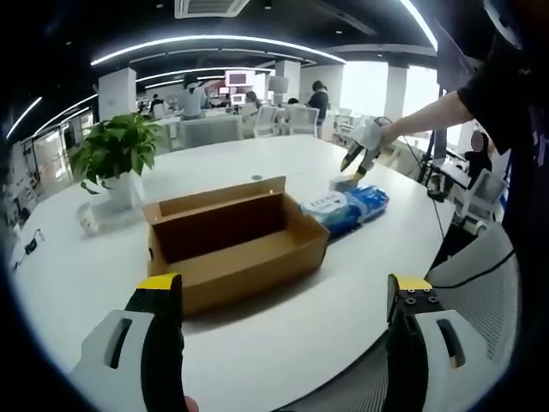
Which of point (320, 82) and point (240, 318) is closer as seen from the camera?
point (240, 318)

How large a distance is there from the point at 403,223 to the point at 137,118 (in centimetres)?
87.9

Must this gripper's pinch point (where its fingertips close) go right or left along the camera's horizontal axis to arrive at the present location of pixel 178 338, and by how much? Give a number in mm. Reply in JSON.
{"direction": "left", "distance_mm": 48}

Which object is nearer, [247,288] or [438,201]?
[247,288]

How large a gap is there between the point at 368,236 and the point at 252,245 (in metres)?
0.281

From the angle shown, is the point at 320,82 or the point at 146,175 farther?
the point at 320,82

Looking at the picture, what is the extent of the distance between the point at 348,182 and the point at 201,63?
22.568 ft

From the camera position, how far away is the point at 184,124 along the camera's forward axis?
1010 millimetres

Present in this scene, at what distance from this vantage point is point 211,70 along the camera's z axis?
4.945 m

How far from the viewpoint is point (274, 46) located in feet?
13.245

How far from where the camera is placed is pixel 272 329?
0.225 meters

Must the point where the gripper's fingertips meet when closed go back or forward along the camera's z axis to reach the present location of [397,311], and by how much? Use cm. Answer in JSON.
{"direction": "back", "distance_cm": 6.0}

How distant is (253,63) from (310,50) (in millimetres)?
2632

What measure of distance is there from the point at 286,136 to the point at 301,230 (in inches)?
41.02

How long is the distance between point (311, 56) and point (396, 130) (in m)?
6.320

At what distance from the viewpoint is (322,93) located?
3072 mm

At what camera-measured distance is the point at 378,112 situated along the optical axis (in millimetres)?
4303

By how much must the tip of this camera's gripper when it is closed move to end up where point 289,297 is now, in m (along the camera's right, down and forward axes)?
(0.014, 0.116, 0.153)

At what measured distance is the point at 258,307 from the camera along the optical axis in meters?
0.257

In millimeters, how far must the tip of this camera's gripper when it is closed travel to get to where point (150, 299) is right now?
89

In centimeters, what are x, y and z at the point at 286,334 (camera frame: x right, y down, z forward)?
(0.6, 20.3, 21.8)

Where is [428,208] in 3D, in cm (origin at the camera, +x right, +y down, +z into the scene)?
(56.5, 3.5, 53.7)

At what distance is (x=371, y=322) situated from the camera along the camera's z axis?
0.741ft

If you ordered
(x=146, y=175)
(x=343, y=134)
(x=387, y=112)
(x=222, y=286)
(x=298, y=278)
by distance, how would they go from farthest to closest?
(x=387, y=112)
(x=343, y=134)
(x=146, y=175)
(x=298, y=278)
(x=222, y=286)

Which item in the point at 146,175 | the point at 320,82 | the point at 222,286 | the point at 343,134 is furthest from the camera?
the point at 343,134

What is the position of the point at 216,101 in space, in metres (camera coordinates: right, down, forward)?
(-2.055, -3.030, 4.821)

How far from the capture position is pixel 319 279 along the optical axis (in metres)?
0.311
